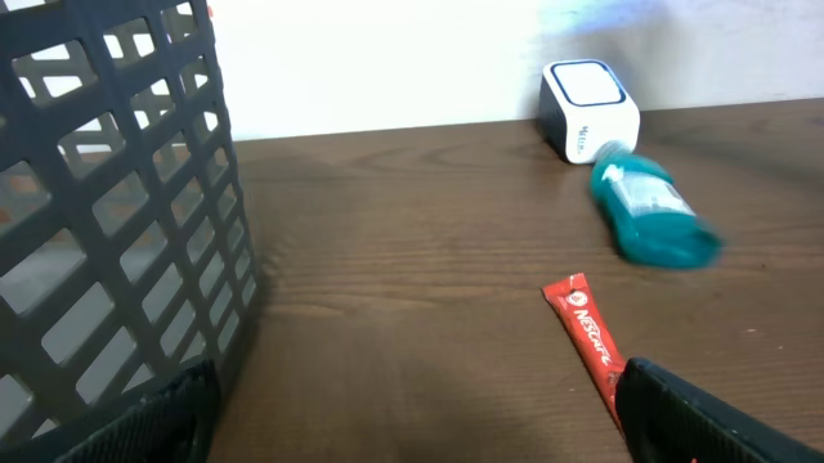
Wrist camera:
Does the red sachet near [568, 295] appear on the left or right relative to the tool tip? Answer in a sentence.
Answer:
Relative to the end effector, the red sachet near [568, 295] falls on the right.
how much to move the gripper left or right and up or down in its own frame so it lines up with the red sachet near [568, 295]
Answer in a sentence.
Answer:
To line the gripper up with the red sachet near [568, 295] in its own frame, it should move 11.6 cm to the right and 10.8 cm down.
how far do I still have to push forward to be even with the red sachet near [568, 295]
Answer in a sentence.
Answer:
The fingertips would draw level with the red sachet near [568, 295] after a forward move of 19.0 cm.
